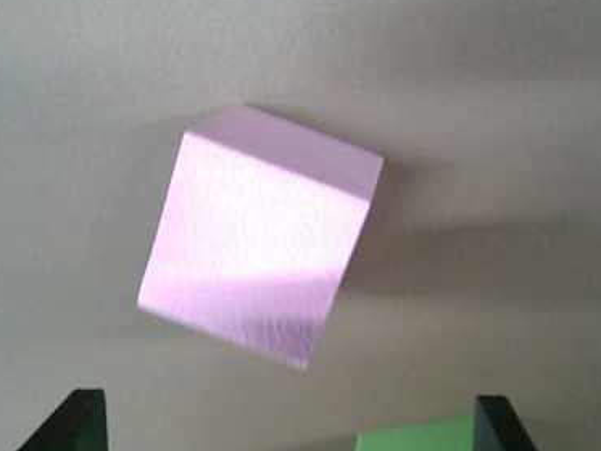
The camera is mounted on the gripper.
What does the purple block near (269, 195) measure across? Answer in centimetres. 6
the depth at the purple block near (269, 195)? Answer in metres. 0.18
